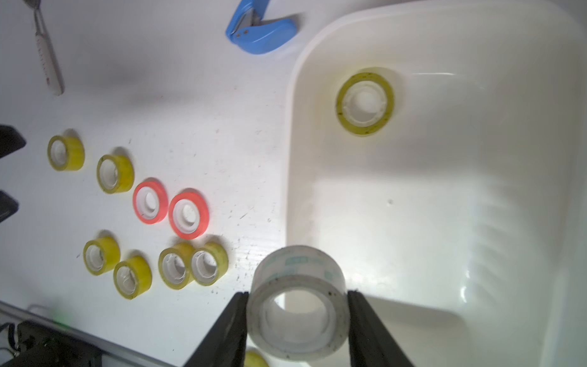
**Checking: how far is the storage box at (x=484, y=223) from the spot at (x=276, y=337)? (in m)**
0.19 m

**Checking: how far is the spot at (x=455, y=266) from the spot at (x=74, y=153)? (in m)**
0.48 m

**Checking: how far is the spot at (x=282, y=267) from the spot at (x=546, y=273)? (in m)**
0.18 m

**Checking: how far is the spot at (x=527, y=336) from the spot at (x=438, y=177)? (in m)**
0.11 m

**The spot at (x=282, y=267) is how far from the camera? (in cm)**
8 cm

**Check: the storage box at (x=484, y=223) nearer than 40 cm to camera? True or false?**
True

